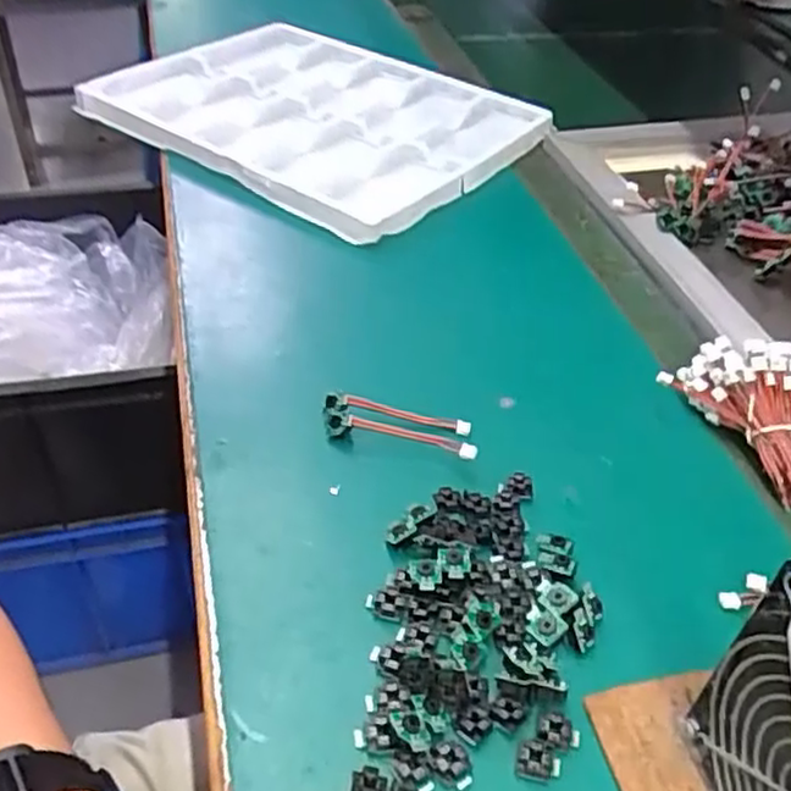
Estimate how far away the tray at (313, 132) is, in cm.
78.1
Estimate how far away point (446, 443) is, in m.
0.455
